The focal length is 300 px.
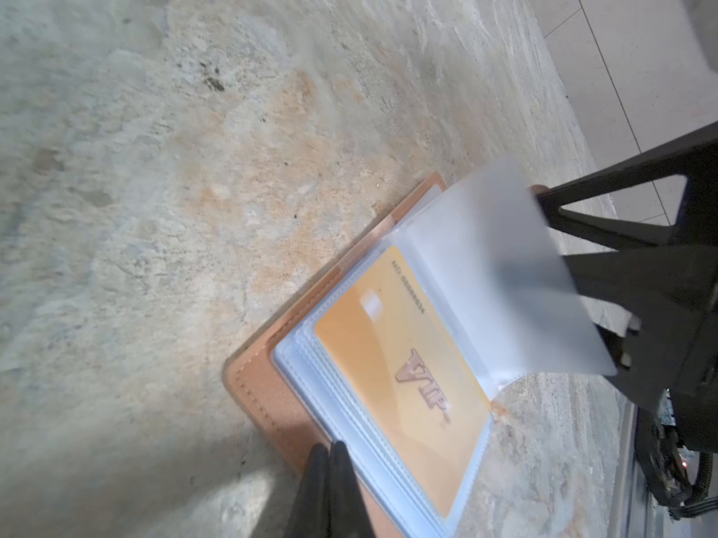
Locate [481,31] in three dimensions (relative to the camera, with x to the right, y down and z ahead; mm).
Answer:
(121, -223, 332)

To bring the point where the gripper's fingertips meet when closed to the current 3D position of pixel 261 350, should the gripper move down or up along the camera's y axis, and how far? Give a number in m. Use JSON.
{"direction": "up", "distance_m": 0.031}

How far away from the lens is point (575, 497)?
208mm

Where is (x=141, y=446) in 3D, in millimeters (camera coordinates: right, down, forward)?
(-55, 42, 68)

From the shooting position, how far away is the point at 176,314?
0.267ft

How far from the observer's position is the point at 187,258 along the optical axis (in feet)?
0.287

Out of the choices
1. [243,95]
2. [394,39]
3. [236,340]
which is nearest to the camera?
[236,340]

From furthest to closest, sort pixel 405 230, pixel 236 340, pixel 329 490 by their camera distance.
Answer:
pixel 405 230
pixel 236 340
pixel 329 490

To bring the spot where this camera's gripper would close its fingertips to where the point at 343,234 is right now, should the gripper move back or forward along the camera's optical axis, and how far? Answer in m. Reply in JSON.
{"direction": "forward", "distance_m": 0.042}

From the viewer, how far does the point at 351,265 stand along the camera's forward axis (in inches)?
4.98

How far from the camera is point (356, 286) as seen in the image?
4.41 inches

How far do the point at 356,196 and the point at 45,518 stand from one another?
13.7cm

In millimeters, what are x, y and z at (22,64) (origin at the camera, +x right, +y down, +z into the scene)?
(-89, -51, 74)

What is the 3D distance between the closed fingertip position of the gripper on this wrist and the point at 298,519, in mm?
30

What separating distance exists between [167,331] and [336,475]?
0.058 metres

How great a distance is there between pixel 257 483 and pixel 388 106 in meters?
0.184

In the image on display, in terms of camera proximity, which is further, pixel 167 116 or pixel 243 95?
pixel 243 95

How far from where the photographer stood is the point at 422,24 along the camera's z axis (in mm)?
243

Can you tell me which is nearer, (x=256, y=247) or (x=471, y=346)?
(x=256, y=247)

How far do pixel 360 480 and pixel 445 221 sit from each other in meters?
0.100

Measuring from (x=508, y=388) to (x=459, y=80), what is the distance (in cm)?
22.2

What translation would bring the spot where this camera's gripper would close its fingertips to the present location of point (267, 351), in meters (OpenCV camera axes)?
(-0.019, -0.031, 0.003)

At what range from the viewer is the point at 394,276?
12.5 cm

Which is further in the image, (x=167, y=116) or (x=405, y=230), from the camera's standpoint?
(x=405, y=230)

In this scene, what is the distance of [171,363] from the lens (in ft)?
0.253

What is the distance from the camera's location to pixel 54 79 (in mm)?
77

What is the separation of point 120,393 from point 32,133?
6.7 centimetres
